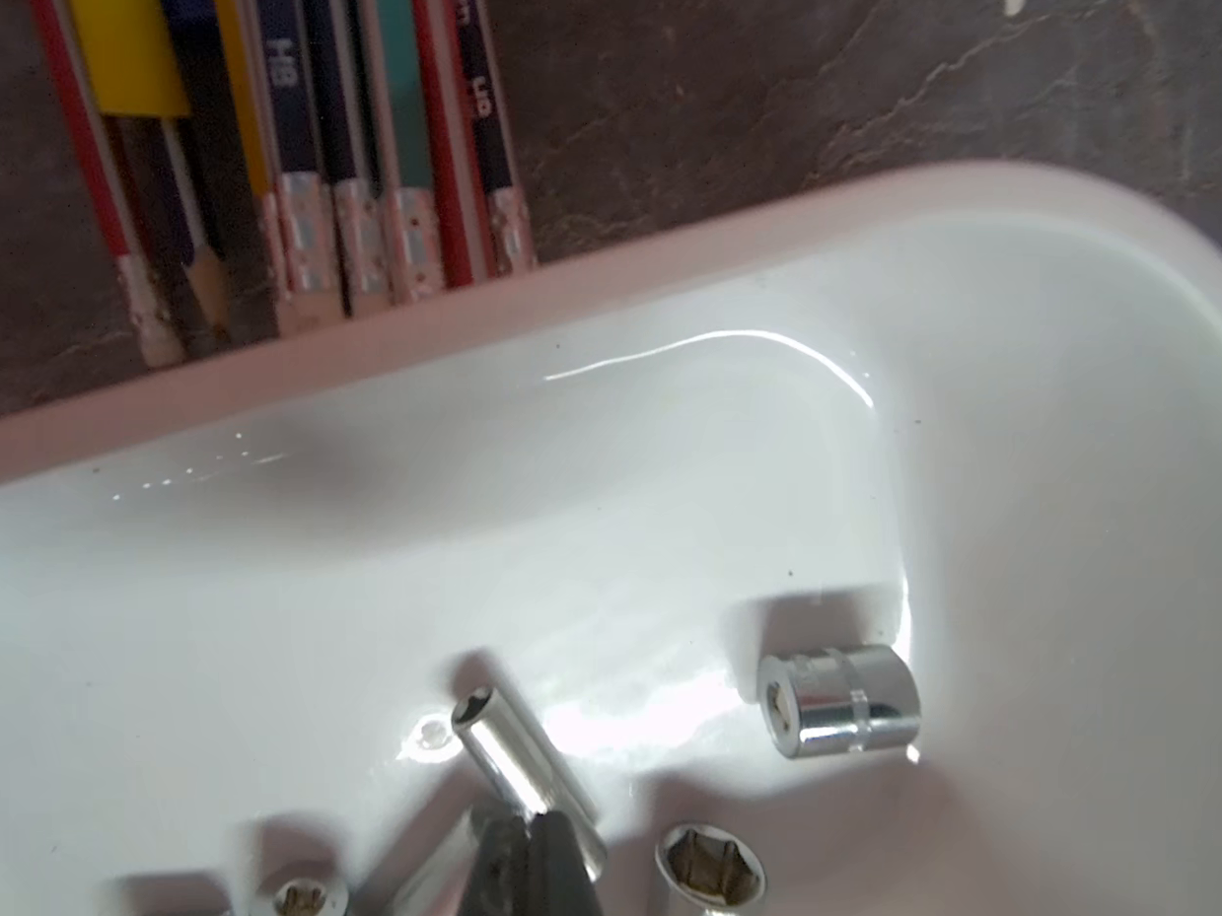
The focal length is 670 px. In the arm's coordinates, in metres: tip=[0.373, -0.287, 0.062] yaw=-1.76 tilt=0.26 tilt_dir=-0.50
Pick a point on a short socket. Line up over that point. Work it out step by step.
Short socket: at (708, 876)
Going straight down, the gripper lands at: (509, 669)
Error right in the picture ≈ 0.045 m
Error up in the picture ≈ -0.047 m
Picture right, in the arm's axes = (cos(yaw), sin(yaw)) = (cos(-1.76), sin(-1.76)) = (-0.188, -0.982)
Picture up, in the arm's axes = (-sin(yaw), cos(yaw)) = (0.982, -0.188)
Move = error right · picture right + error up · picture up = 0.045 · (-0.188, -0.982) + (-0.047) · (0.982, -0.188) = (-0.055, -0.035) m
Target = tip + move = (0.373, -0.287) + (-0.055, -0.035) = (0.318, -0.322) m
Length of the move = √((-0.055)² + (-0.035)²) = 0.065 m
Already lined up (within 0.02 m)? 0.065 ≥ 0.02, so no
